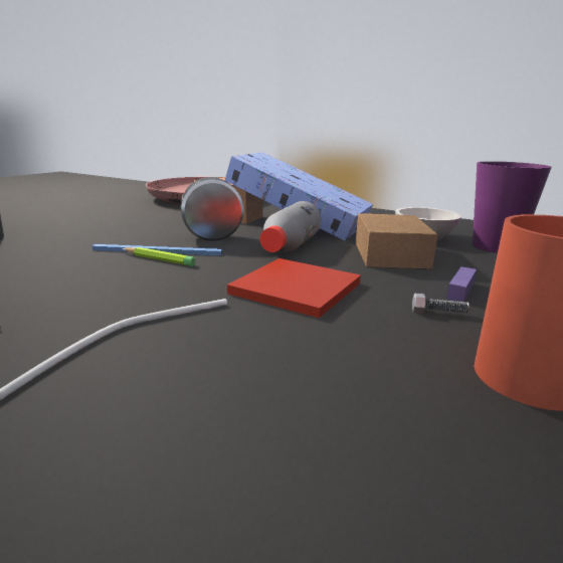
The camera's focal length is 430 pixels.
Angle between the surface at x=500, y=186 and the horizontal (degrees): 83°
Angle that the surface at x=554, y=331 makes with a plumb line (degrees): 0°
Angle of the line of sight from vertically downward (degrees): 69°
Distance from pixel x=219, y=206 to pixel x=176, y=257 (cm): 11.7 cm
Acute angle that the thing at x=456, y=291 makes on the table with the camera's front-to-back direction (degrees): 31°
